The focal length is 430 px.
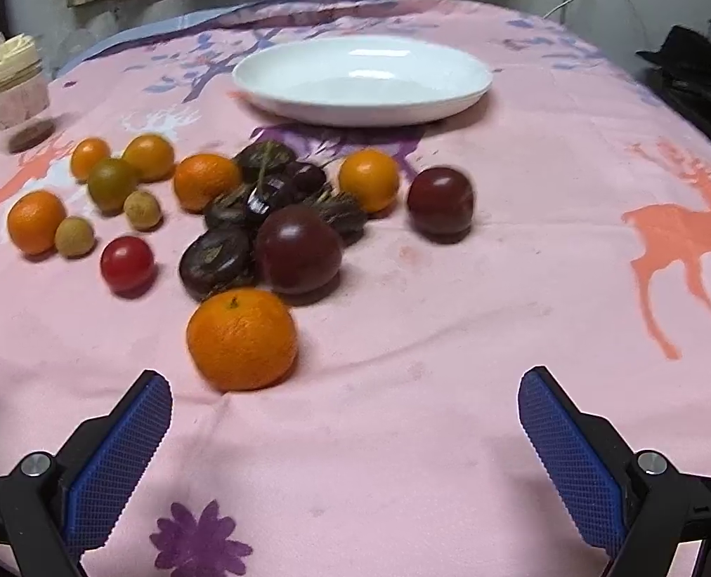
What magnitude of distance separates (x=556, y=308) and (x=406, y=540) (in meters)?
0.129

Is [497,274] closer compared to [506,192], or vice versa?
[497,274]

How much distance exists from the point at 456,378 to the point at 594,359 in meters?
0.066

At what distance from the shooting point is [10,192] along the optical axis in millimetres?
289

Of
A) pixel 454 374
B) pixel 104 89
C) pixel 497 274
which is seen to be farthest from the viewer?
pixel 104 89

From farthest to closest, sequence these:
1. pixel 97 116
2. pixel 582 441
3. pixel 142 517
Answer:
pixel 97 116 > pixel 142 517 > pixel 582 441

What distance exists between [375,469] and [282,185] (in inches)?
5.83

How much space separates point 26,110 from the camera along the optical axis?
33.7 centimetres

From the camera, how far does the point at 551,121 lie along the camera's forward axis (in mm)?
353

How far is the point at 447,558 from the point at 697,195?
327 mm

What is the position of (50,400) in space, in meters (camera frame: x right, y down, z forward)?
(-0.130, 0.051, 0.149)

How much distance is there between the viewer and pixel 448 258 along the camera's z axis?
0.224 meters

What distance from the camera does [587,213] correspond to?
9.79 inches

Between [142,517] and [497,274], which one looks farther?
[497,274]

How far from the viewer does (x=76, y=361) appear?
0.556ft

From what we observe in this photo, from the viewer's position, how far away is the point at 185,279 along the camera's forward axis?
0.201 metres

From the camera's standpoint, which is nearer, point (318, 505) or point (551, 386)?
point (551, 386)

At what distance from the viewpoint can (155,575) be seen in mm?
100

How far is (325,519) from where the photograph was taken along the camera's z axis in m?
0.119

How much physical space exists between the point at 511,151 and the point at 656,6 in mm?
1344

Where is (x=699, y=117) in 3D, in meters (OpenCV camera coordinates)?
(0.938, -0.434, 0.825)

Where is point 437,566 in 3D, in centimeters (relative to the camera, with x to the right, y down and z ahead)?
(2.4, 8.3, 10.7)

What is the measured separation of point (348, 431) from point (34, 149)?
44.9 cm
